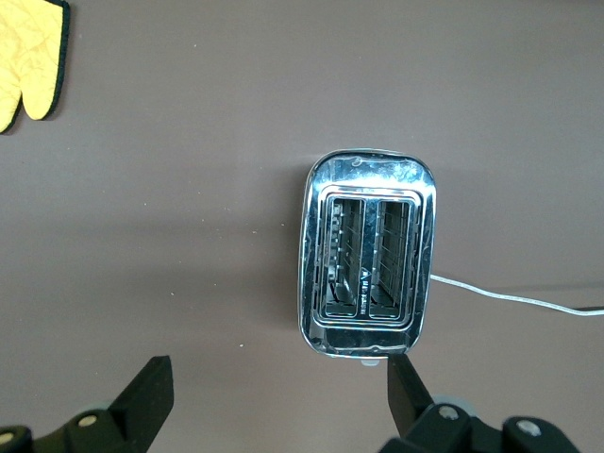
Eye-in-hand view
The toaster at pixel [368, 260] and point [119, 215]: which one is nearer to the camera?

the toaster at pixel [368, 260]

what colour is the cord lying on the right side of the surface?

white

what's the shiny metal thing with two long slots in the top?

a toaster

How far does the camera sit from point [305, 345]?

62.5 cm

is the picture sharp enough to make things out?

yes, it's reasonably clear, with soft shadows on the surface.

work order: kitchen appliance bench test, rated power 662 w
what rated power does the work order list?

the work order lists a rated power of 662 w.

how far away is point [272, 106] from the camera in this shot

57.7 cm

